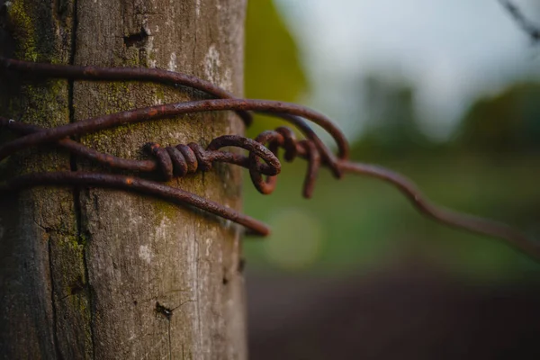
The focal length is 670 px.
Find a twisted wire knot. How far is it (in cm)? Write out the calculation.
Position in the image: (253, 161)
Edge pixels: (147, 148), (319, 157)
Span in pixels = √((319 − 147)² + (157 − 148)²) = 172 px
True span ≈ 5.2 cm
Depth = focal length × true span ÷ span in pixels = 670 × 5.2 ÷ 172 = 20.3 cm
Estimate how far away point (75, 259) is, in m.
0.201
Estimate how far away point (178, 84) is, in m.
0.203
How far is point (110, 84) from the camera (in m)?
0.201
